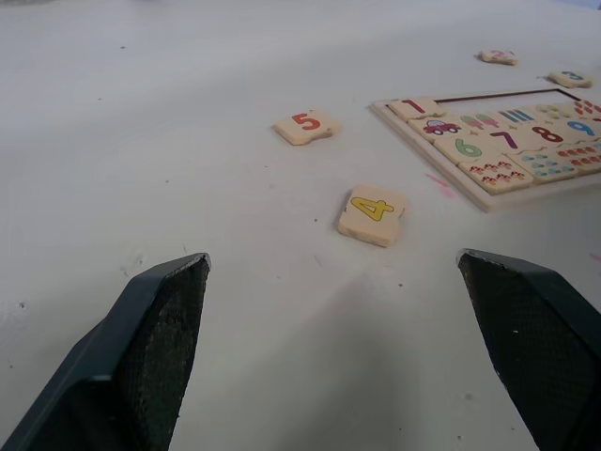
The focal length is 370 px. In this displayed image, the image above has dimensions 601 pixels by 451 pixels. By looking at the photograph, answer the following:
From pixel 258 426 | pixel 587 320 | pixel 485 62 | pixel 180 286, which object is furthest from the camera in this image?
pixel 485 62

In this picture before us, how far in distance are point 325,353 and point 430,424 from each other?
0.038m

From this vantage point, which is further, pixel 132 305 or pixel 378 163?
pixel 378 163

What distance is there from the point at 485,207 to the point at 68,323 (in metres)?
0.200

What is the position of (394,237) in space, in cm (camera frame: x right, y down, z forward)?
(4.3, 0.8, 17.1)

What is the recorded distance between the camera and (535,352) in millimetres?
71

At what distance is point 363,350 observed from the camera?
0.130 metres

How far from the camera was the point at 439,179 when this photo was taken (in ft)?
0.724

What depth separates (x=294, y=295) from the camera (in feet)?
0.477

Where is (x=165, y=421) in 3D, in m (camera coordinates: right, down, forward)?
(-0.027, 0.040, 0.072)

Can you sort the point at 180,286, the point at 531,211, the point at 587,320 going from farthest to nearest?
the point at 531,211 > the point at 180,286 > the point at 587,320

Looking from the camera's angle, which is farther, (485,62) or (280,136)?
(485,62)

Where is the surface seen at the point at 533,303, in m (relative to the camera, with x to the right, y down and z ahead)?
(0.045, 0.016, 0.071)

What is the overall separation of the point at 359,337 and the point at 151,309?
8.5 cm

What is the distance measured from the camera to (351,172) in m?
0.217

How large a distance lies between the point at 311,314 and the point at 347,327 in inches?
0.56

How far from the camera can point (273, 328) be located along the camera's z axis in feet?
0.437

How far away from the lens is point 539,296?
0.070 metres

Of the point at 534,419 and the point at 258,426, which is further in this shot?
the point at 258,426

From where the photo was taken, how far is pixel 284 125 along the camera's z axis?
24.5cm

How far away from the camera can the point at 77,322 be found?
128 millimetres

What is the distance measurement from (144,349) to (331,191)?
149 mm

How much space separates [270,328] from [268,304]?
10 mm
